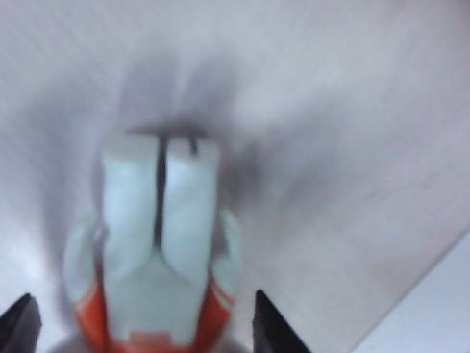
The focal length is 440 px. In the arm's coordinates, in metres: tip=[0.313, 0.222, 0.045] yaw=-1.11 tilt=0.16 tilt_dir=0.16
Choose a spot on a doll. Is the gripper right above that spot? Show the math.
Doll: at (160, 225)
Spot straight below the gripper: (149, 297)
Offset right in the picture ≈ 0.002 m
Offset up in the picture ≈ 0.016 m
Picture right, in the arm's axes = (cos(yaw), sin(yaw)) = (cos(-1.11), sin(-1.11)) = (0.445, -0.896)
Picture up, in the arm's axes = (-sin(yaw), cos(yaw)) = (0.896, 0.445)
Move = offset right · picture right + offset up · picture up = 0.002 · (0.445, -0.896) + 0.016 · (0.896, 0.445) = (0.015, 0.005) m
New position = tip + move = (0.313, 0.222) + (0.015, 0.005) = (0.328, 0.227) m
Length of the move = √(0.015² + 0.005²) = 0.016 m
Lined up (within 0.02 m)? 0.016 < 0.02, so yes
